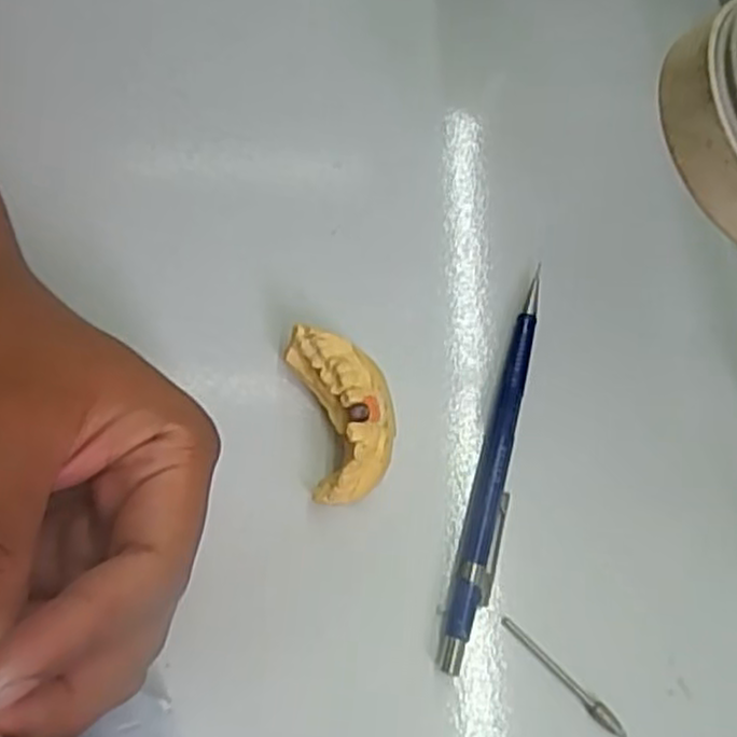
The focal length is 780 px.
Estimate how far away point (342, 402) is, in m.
0.25
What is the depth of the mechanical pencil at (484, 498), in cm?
25.9
